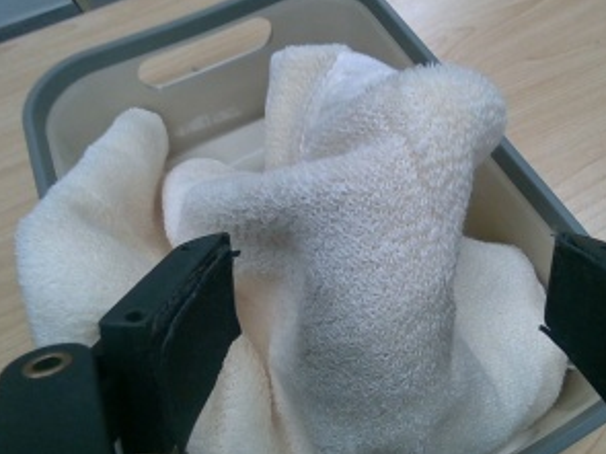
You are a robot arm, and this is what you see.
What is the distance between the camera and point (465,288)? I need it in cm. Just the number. 16.7
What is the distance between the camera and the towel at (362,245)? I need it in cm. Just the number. 10.5
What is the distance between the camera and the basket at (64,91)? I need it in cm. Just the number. 25.2
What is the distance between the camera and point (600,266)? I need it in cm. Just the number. 7.6
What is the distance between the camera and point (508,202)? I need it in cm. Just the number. 20.0
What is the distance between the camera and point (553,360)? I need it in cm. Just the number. 17.4
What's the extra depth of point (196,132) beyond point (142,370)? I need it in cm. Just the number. 24.2
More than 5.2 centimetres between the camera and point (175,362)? yes
